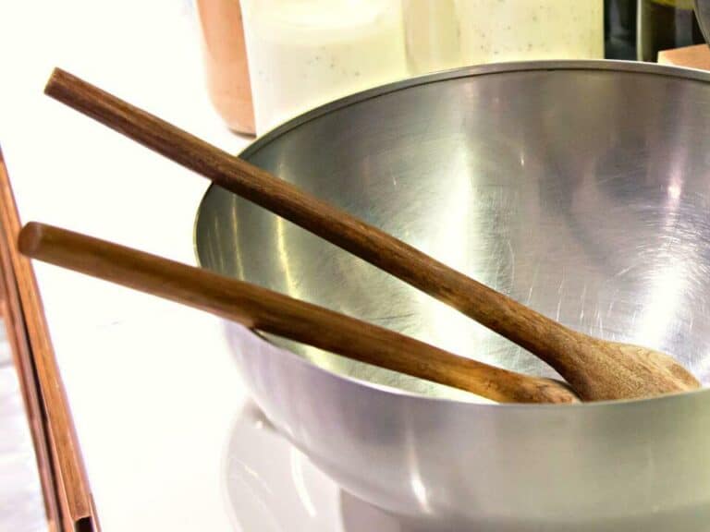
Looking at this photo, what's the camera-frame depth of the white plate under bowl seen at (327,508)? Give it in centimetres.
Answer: about 57.6 cm
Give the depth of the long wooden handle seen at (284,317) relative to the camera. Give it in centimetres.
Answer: about 47.4 cm
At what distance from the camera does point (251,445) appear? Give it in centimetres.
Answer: about 61.2 cm
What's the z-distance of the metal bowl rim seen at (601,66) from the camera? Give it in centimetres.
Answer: about 66.2 cm
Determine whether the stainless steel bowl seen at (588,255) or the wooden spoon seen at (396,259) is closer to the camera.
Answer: the wooden spoon
